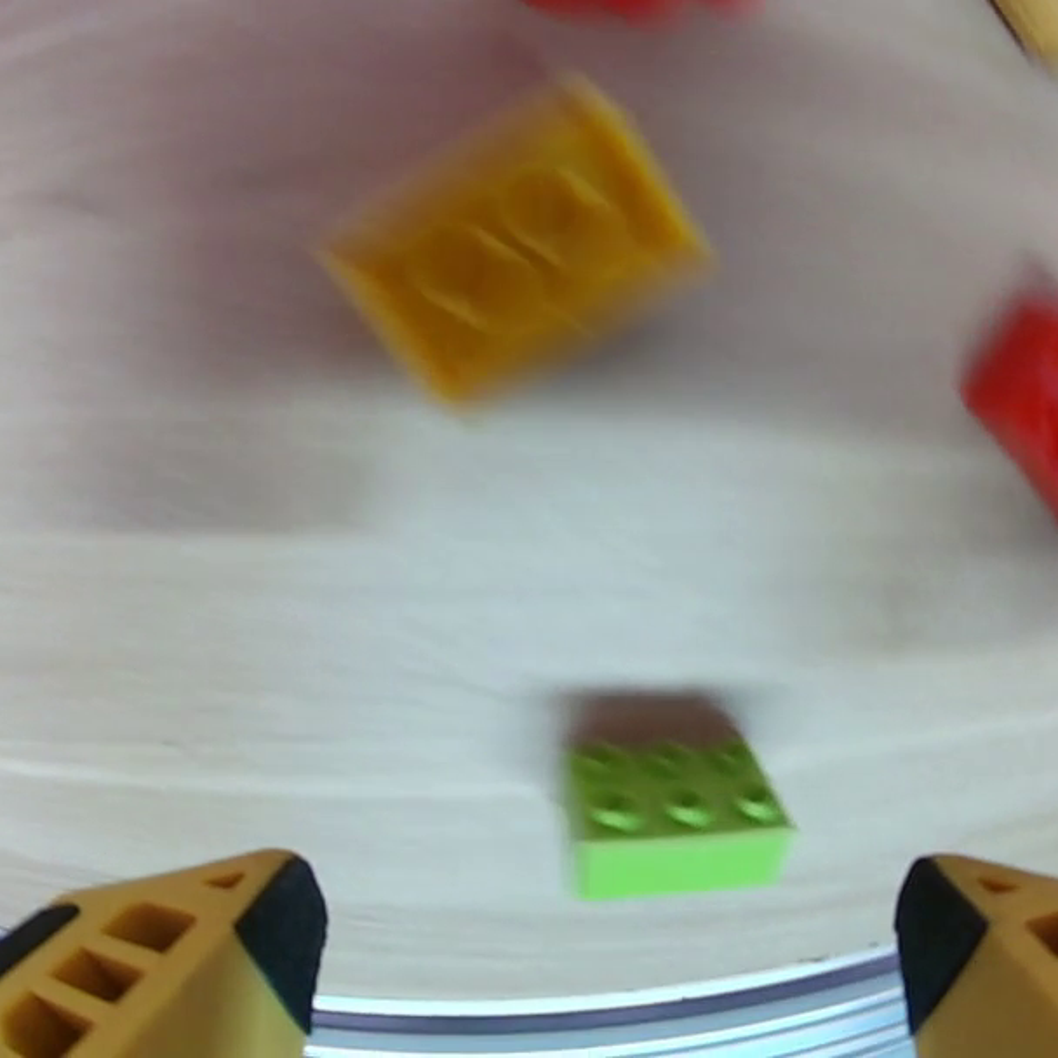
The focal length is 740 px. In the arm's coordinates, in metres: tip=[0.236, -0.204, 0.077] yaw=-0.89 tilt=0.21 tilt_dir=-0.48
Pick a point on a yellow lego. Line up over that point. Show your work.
Yellow lego: at (533, 241)
Where the gripper would land: (549, 644)
Gap right in the picture ≈ -0.004 m
Gap up in the picture ≈ 0.081 m
Picture right, in the arm's axes = (cos(yaw), sin(yaw)) = (cos(-0.89), sin(-0.89)) = (0.629, -0.777)
Picture up, in the arm's axes = (-sin(yaw), cos(yaw)) = (0.777, 0.629)
Move = gap right × picture right + gap up × picture up = -0.004 × (0.629, -0.777) + 0.081 × (0.777, 0.629) = (0.060, 0.054) m
New position = tip + move = (0.236, -0.204) + (0.060, 0.054) = (0.296, -0.150) m
Distance to move = √(0.060² + 0.054²) = 0.081 m
Lined up to begin with (within 0.02 m)? 0.081 ≥ 0.02, so no
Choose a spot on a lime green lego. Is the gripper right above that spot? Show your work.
Lime green lego: at (669, 816)
Where the gripper would land: (549, 644)
Gap right in the picture ≈ 0.020 m
Gap up in the picture ≈ -0.031 m
Picture right, in the arm's axes = (cos(yaw), sin(yaw)) = (cos(-0.89), sin(-0.89)) = (0.629, -0.777)
Picture up, in the arm's axes = (-sin(yaw), cos(yaw)) = (0.777, 0.629)
Move = gap right × picture right + gap up × picture up = 0.020 × (0.629, -0.777) + (-0.031) × (0.777, 0.629) = (-0.012, -0.035) m
New position = tip + move = (0.236, -0.204) + (-0.012, -0.035) = (0.224, -0.239) m
Distance to move = √((-0.012)² + (-0.035)²) = 0.037 m
Lined up (within 0.02 m)? 0.037 ≥ 0.02, so no
